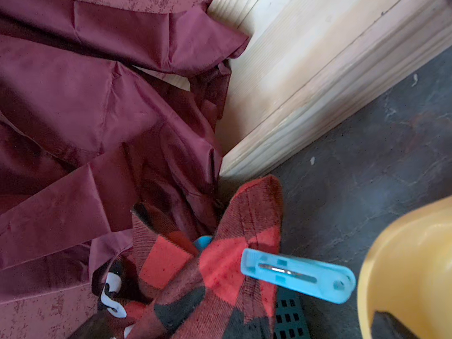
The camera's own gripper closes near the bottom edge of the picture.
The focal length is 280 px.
<question>Does the clipped clothespin seen at (x=296, y=276) sit on the left-hand side of the gripper in this picture? Write 1 for yes and 0 for no.</question>
<answer>0</answer>
